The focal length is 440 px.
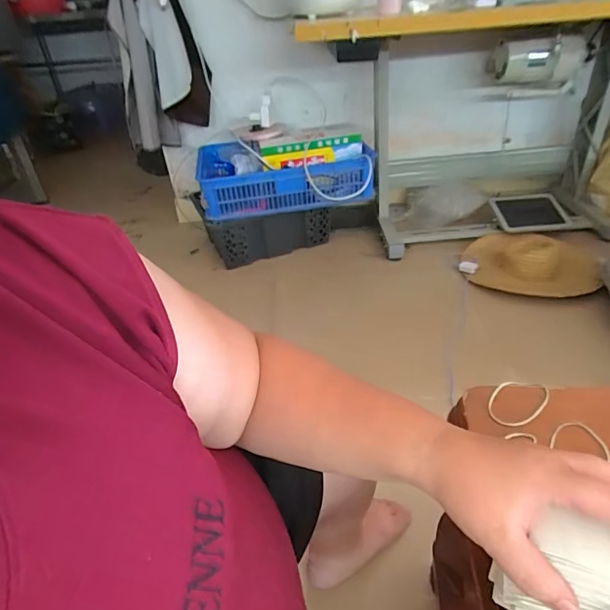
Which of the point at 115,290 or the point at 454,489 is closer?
the point at 115,290

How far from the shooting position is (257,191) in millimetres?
1395

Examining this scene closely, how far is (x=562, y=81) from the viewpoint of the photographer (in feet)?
5.086

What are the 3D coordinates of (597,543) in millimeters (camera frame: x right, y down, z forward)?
(174, 142, 263)

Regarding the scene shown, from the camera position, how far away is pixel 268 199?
1.408 meters

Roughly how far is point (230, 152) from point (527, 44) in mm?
1050

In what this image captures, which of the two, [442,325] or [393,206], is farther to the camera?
[393,206]

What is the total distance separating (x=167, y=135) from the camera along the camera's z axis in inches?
64.30

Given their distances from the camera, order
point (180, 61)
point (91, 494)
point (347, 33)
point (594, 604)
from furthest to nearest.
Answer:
point (180, 61) > point (347, 33) > point (594, 604) > point (91, 494)

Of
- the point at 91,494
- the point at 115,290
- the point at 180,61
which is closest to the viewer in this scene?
the point at 91,494

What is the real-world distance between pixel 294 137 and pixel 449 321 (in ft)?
2.657

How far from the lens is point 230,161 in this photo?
1581mm

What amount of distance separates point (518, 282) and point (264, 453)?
122.5 centimetres

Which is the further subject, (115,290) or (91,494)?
(115,290)

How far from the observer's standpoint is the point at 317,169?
142.6cm

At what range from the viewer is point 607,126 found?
1604 millimetres

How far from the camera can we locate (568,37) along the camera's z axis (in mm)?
1438

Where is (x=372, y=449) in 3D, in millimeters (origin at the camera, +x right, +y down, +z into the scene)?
(50, 107, 329)

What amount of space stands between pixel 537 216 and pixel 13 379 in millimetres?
1730

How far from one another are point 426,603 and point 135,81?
5.102ft

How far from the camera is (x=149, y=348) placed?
23.5 centimetres

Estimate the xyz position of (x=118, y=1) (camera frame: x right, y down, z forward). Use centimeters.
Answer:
(-54.0, -88.0, 127.9)

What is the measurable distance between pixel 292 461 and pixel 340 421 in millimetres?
74
